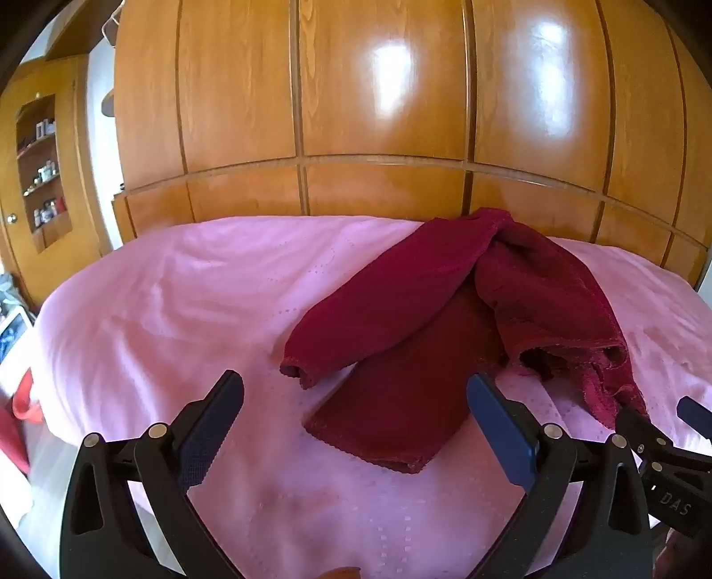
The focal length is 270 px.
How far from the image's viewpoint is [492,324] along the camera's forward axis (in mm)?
283

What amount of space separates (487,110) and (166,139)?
87.1 cm

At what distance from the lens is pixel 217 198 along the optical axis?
675 millimetres

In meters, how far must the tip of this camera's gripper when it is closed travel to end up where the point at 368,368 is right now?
0.115

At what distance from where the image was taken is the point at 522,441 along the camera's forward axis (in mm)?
62

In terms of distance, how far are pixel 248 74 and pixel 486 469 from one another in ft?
2.702

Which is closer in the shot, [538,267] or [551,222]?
[538,267]

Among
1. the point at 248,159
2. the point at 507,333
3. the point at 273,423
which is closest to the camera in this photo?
the point at 273,423

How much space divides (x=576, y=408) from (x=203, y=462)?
0.921 feet

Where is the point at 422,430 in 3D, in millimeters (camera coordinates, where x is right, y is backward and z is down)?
(48, -186, 98)

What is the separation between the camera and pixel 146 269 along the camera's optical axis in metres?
0.426

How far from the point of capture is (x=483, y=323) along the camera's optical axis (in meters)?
0.284

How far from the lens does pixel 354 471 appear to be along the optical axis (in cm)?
16.4

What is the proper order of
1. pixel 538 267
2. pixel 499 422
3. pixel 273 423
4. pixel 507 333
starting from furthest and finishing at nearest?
1. pixel 538 267
2. pixel 507 333
3. pixel 273 423
4. pixel 499 422

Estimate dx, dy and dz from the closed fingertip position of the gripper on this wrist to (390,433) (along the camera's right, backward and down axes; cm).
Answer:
(2.5, -5.5, 6.5)

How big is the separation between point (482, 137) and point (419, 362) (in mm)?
525

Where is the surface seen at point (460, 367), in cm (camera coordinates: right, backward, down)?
(9.5, -23.7, 6.3)

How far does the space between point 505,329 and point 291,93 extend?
0.640m

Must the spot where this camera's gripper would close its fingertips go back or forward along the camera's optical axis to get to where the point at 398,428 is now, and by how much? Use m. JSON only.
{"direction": "forward", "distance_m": 0.059}

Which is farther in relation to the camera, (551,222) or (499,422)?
(551,222)

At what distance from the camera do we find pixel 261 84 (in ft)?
1.584

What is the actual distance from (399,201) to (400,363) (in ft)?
1.538

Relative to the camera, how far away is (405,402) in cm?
21.0

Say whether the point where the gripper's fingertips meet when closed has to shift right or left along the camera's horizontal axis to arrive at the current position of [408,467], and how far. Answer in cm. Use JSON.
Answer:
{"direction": "right", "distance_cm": 3.1}

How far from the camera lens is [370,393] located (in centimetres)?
22.0

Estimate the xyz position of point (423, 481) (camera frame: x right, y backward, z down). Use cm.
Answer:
(4.5, -15.4, 12.4)

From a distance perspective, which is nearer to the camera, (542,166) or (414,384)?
(414,384)
